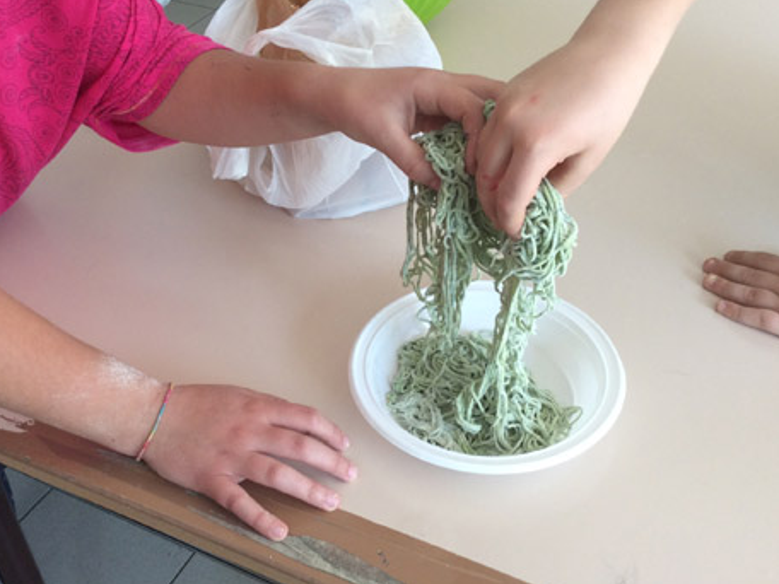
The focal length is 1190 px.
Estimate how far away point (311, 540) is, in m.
0.79
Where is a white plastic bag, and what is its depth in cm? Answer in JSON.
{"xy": [340, 43], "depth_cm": 103.3}
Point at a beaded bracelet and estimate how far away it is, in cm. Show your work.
Position in the image: (156, 422)
Endpoints: (139, 460), (173, 383)
Size in the image = sqrt((173 - 139)^2 + (460 - 383)^2) = 84 px
Real size: about 5.9 cm
Depth = focal length * real size / size in the image = 1190 * 5.9 / 84 = 83.6 cm
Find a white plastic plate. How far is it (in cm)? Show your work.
Position in the image: (547, 361)
Endpoints: (349, 367), (622, 385)
Size in the image = sqrt((622 - 349)^2 + (385 - 367)^2) = 274 px
Real size: about 20.3 cm
Depth = focal length * real size / size in the image = 1190 * 20.3 / 274 = 88.2 cm
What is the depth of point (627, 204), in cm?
100.6
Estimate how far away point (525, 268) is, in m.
0.83
